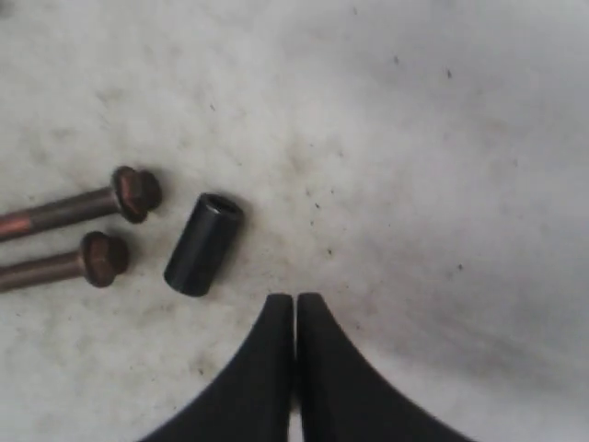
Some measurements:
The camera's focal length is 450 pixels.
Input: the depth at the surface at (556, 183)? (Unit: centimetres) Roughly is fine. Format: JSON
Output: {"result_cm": 17}
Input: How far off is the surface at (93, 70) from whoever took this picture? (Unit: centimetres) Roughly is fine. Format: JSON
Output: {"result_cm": 16}
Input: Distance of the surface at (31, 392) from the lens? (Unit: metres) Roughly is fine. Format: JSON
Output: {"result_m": 0.19}
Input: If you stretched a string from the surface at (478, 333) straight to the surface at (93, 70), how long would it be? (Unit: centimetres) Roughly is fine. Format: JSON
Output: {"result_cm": 18}
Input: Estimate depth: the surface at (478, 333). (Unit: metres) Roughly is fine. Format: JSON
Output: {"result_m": 0.18}
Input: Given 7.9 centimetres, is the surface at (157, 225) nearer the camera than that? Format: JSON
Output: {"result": false}
